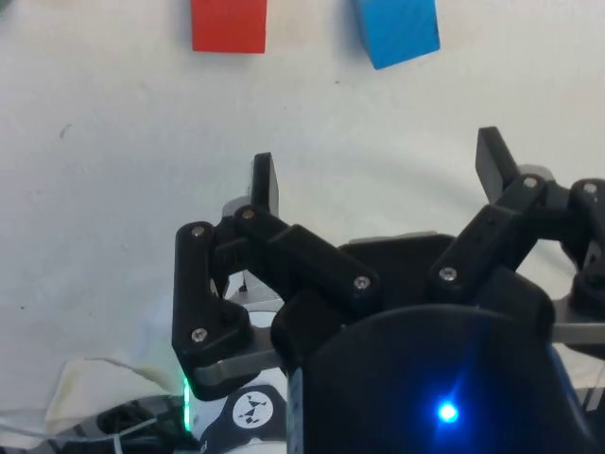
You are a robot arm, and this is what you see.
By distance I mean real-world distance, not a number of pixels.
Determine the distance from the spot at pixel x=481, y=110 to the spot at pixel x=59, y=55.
34.3 centimetres
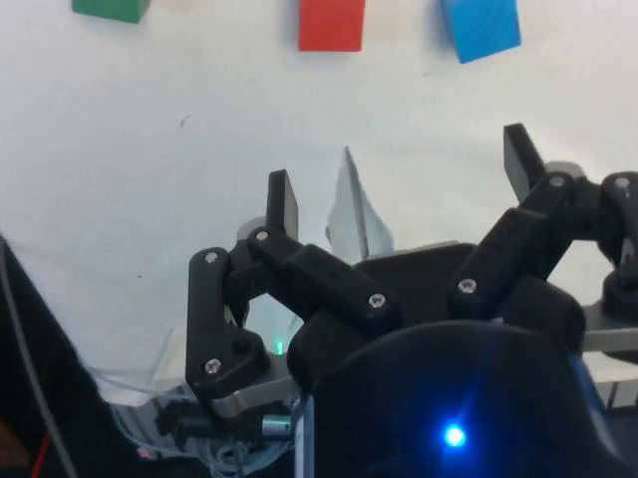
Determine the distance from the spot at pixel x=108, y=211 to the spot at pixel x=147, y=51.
18.7 centimetres
